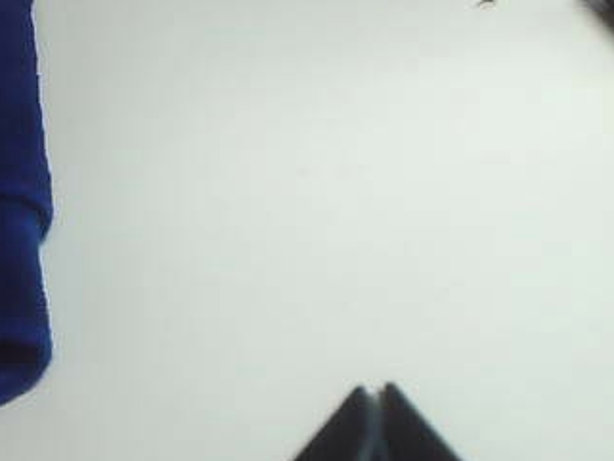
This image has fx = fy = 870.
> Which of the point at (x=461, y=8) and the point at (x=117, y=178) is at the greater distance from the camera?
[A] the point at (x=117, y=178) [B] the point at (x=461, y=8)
[B]
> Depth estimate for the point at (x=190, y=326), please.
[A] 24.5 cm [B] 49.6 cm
[A]
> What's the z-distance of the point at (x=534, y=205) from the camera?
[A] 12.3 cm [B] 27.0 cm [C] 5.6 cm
[B]
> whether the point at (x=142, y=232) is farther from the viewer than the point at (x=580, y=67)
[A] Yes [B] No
[B]
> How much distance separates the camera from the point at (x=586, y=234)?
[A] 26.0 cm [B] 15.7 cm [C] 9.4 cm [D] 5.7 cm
[A]
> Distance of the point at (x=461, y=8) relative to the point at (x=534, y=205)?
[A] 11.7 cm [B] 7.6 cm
[A]
